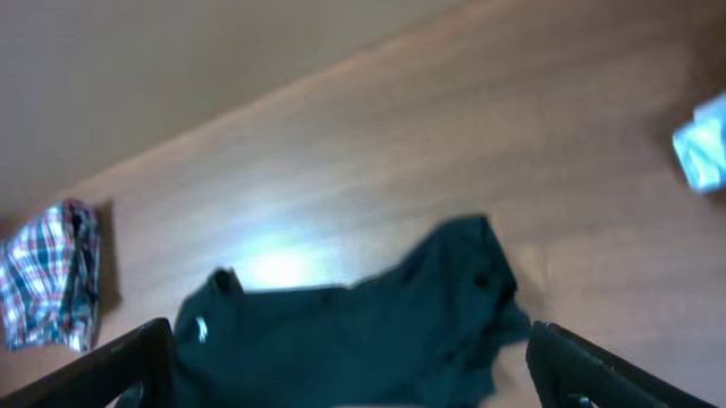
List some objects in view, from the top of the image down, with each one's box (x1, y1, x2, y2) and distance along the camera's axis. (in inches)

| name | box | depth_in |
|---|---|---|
| plaid folded cloth | [0, 199, 100, 351] | 23.4 |
| dark green cloth | [175, 218, 530, 408] | 14.4 |

